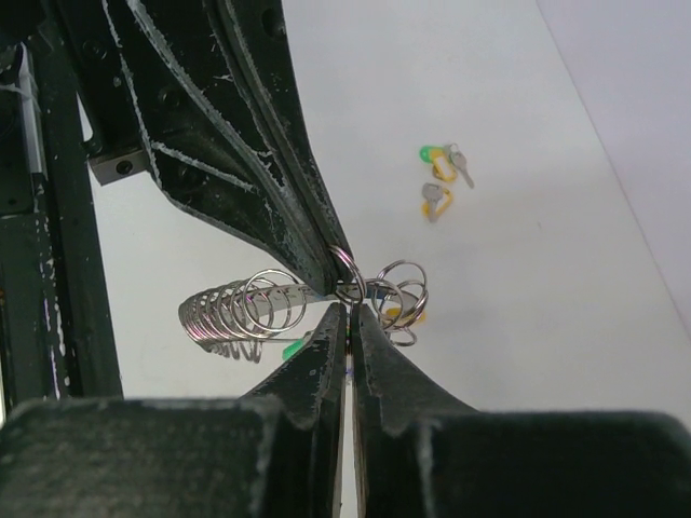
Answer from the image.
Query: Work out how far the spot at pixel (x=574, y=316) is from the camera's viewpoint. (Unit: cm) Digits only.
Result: 58.6
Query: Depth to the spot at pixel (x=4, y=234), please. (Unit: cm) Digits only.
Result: 43.1
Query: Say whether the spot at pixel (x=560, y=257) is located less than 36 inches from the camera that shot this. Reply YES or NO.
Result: YES
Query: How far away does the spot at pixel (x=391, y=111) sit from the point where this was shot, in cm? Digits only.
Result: 60.7
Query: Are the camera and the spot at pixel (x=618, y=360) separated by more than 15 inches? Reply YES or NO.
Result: YES
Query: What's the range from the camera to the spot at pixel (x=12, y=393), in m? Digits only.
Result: 0.396
